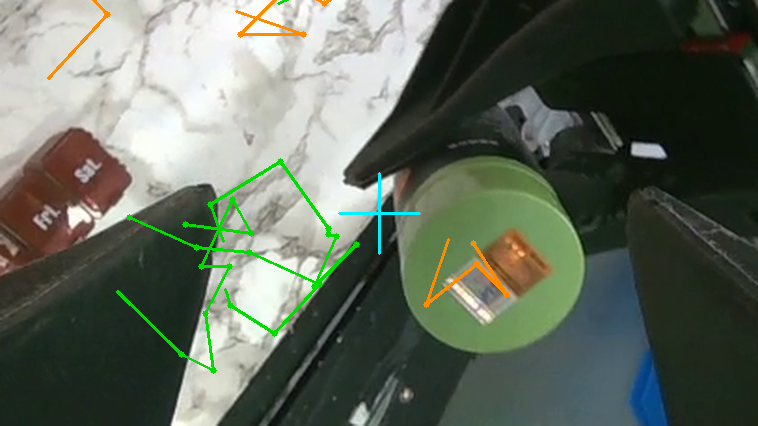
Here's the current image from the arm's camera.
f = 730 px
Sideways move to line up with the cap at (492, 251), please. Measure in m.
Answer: 0.017 metres to the right.
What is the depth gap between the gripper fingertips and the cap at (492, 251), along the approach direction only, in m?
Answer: 0.013 metres.
